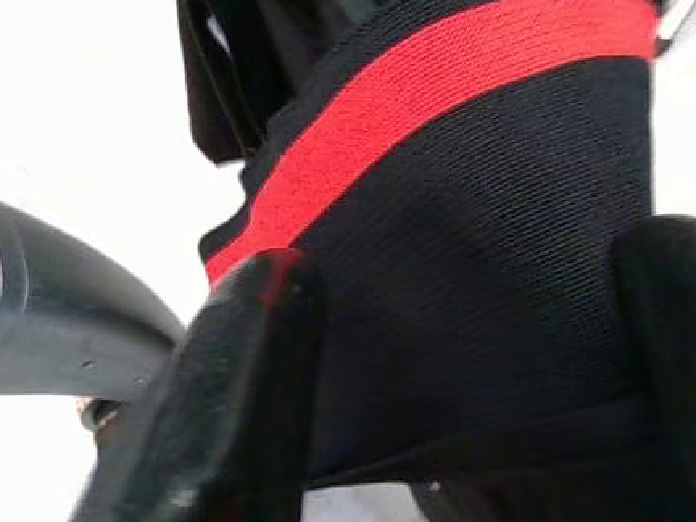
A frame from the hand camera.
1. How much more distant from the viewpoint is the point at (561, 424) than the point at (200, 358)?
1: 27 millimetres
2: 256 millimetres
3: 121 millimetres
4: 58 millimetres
1
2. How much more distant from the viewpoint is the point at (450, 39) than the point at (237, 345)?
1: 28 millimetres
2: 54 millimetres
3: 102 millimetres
1
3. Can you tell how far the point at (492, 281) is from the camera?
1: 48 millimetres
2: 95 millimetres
2
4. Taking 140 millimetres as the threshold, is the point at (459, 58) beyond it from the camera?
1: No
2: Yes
1
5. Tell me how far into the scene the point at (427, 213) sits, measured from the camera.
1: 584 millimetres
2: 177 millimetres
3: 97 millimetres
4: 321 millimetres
3
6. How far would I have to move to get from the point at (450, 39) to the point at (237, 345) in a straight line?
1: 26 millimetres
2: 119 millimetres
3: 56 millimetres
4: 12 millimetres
3
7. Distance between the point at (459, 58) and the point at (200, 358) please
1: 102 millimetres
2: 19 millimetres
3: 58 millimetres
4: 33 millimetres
3
